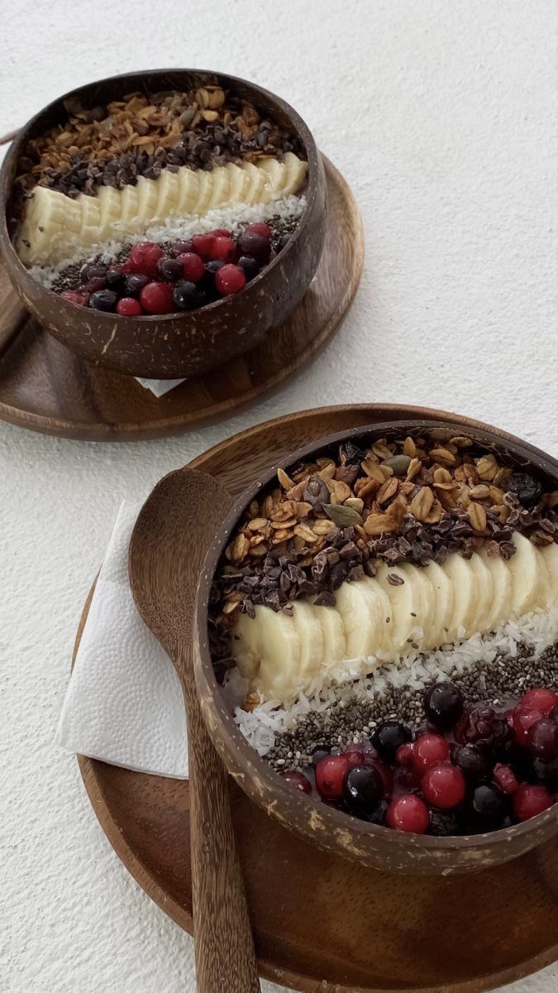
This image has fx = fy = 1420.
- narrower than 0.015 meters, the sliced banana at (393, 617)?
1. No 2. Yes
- 1.
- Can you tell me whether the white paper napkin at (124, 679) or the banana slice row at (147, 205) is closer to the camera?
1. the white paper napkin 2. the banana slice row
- 1.
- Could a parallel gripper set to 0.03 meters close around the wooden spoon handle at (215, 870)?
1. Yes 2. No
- 1.
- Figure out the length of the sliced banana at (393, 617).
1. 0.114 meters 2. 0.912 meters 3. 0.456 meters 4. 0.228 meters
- 1.
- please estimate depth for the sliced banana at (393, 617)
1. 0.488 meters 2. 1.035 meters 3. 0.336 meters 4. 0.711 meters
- 1.
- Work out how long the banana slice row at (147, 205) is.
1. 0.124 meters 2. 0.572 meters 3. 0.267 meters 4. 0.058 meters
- 1.
